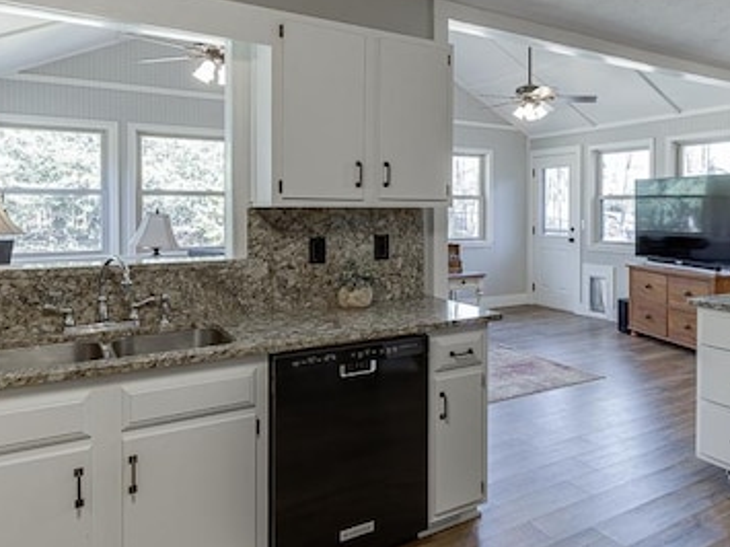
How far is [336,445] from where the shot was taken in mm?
2418

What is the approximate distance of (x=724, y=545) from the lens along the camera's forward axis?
243cm

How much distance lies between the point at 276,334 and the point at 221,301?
517 mm

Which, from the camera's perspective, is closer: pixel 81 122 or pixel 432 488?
pixel 432 488

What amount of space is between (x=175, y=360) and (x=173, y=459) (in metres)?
0.33

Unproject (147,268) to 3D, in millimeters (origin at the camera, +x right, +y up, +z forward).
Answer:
(-872, 34, 2722)

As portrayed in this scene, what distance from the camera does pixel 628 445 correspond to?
348 centimetres

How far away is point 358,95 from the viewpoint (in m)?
2.73

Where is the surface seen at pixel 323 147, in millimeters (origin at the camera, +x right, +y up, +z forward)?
(-166, 553, 2682)

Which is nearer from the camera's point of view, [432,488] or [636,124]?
[432,488]

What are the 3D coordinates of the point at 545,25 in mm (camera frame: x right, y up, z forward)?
(1119, 1537, 3558)

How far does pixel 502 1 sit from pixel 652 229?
3714 millimetres

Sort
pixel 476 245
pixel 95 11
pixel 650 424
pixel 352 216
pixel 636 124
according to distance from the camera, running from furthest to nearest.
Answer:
pixel 476 245 → pixel 636 124 → pixel 650 424 → pixel 352 216 → pixel 95 11

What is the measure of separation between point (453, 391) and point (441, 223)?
98 cm

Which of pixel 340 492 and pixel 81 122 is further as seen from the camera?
pixel 81 122

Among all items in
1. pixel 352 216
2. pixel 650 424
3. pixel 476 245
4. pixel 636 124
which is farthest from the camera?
pixel 476 245

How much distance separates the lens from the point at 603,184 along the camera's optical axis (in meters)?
7.21

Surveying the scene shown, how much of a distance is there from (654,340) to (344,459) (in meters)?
4.60

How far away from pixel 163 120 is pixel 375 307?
16.0 feet

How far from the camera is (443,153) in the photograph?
295 cm

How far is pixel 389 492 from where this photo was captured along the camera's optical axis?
2553mm

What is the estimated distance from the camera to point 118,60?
6692 mm

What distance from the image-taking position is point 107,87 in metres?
6.67
